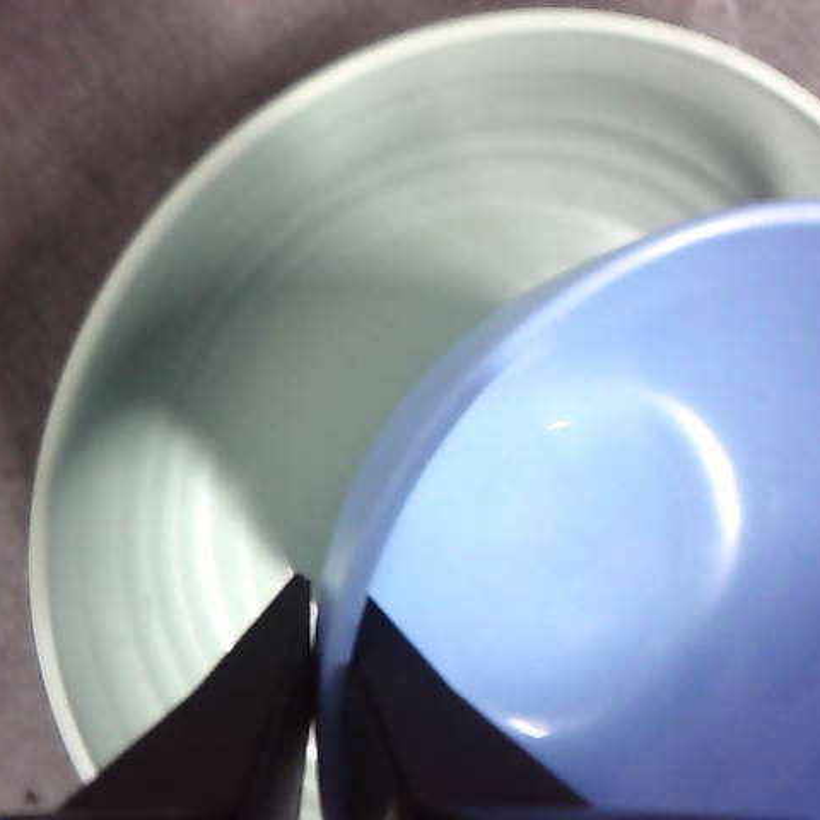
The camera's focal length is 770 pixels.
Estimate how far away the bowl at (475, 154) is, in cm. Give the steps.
Physical span: about 15.8 cm
Edge pixels: (30, 553), (707, 39)
Span in the image = sqrt((707 - 30)^2 + (553 - 39)^2) = 850 px
Distance = focal length * physical span / span in the image = 770 * 15.8 / 850 = 14.3 cm
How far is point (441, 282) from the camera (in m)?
0.167
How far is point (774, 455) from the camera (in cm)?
15.9
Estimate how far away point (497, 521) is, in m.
0.158
